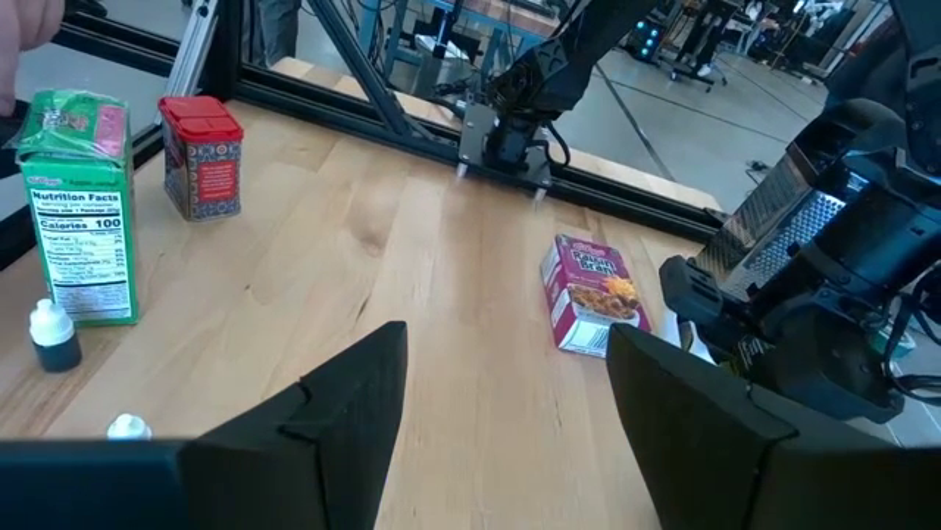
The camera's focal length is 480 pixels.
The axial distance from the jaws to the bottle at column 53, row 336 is 132 millimetres.
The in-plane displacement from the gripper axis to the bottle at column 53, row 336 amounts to 238 millimetres left and 74 millimetres down.
